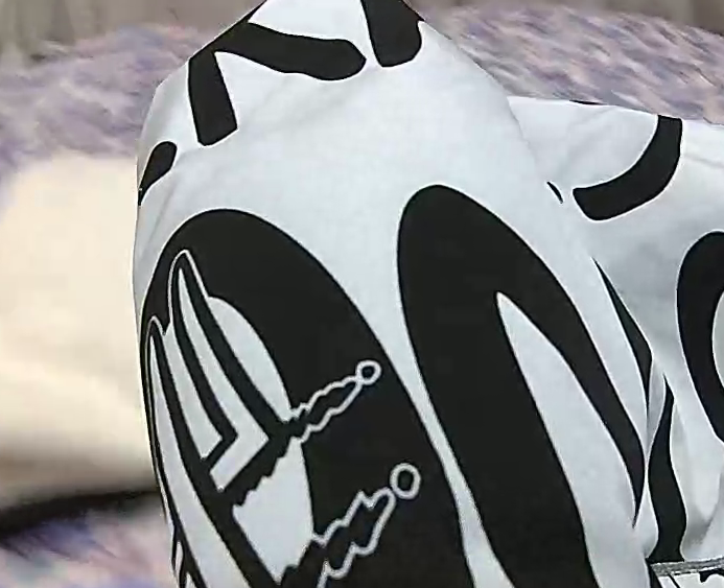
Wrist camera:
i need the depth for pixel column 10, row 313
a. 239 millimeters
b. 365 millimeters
b. 365 millimeters
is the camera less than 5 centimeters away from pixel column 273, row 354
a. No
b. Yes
a. No
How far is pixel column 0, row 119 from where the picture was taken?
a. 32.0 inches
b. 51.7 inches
a. 32.0 inches
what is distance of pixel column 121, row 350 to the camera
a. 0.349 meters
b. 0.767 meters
a. 0.349 meters
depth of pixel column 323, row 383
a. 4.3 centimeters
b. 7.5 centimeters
b. 7.5 centimeters
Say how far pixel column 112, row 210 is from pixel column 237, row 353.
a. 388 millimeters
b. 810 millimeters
a. 388 millimeters
